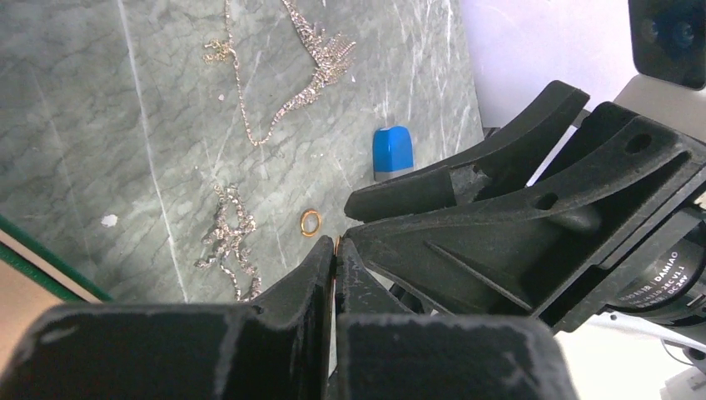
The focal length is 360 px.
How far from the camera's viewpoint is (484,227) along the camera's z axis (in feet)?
0.453

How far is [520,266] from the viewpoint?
144mm

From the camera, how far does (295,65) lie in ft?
0.898

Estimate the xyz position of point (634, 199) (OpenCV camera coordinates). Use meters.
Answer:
(0.093, -0.001, 0.117)

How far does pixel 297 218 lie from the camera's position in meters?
0.285

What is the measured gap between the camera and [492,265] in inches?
5.72

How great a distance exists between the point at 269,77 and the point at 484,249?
0.193 metres

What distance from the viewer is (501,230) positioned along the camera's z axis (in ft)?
0.452

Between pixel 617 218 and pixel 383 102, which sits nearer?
pixel 617 218

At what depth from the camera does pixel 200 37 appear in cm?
21.7

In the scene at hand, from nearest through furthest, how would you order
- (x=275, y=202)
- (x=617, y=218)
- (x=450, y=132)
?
(x=617, y=218)
(x=275, y=202)
(x=450, y=132)

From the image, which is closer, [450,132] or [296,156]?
[296,156]

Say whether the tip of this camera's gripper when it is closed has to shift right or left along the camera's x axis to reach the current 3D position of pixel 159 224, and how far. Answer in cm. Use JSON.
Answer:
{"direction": "left", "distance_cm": 10.5}

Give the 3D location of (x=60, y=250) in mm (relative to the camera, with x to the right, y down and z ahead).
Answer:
(-141, 23, 172)

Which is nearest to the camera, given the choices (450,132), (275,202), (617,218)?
(617,218)

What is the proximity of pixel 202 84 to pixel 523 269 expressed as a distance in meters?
0.204

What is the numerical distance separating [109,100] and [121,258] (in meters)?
0.083

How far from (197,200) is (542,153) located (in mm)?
194

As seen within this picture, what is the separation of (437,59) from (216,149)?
0.319 meters

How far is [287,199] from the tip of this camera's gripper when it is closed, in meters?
0.136

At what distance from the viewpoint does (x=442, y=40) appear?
17.61 inches

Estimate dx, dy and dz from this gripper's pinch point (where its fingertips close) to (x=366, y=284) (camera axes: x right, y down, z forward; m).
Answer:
(0.010, 0.004, -0.055)

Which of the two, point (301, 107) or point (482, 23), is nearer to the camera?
point (301, 107)

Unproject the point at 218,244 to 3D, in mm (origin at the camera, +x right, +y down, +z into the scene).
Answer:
(-88, 28, 235)

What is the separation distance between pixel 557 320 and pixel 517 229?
0.141 ft

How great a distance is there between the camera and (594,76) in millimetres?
489

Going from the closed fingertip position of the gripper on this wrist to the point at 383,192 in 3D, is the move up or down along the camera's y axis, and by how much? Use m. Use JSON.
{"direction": "up", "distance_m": 0.022}
